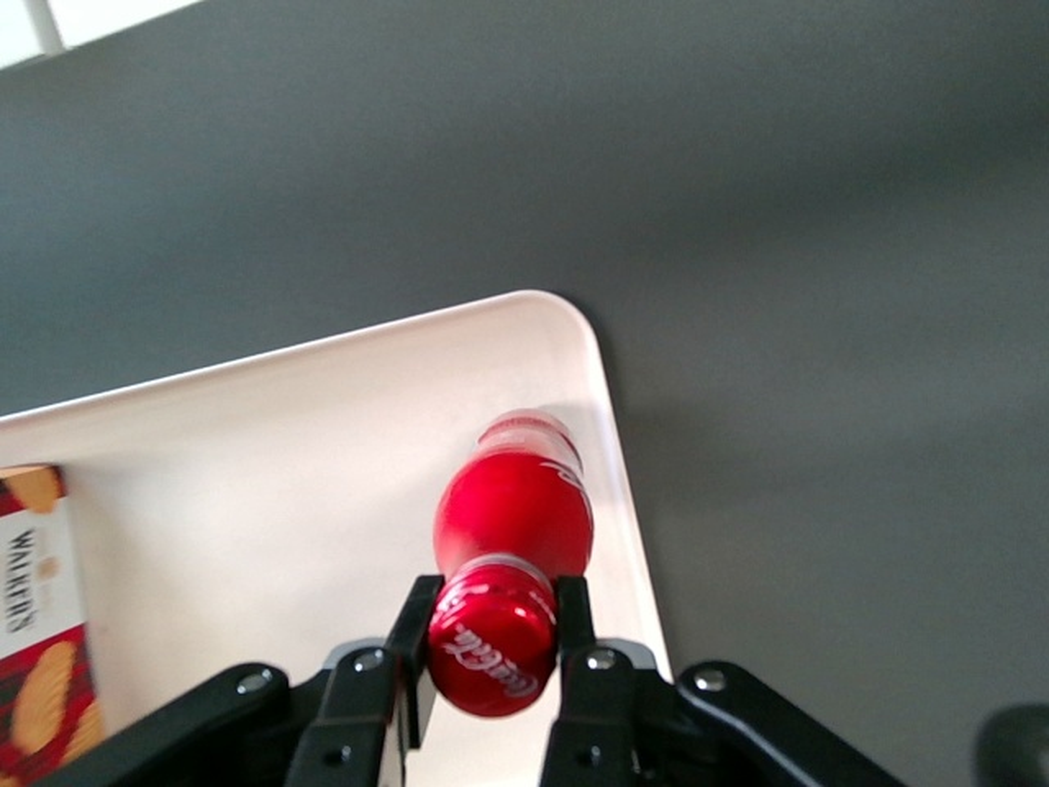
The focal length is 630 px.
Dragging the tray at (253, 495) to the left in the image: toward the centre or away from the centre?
away from the centre
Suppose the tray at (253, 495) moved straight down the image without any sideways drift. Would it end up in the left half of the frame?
yes
